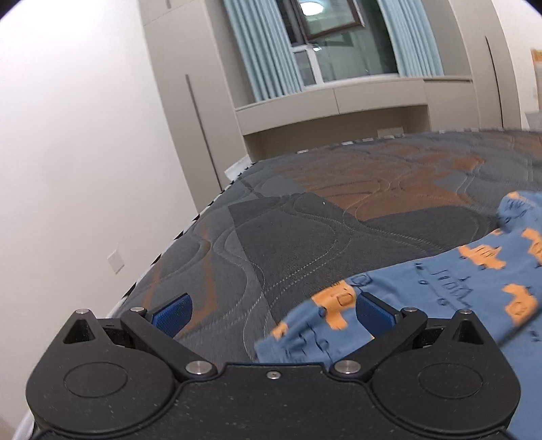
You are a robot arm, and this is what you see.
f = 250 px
1. Work out how far the bed at <305, 217> is from the camera's viewpoint. Use m.
~0.486 metres.
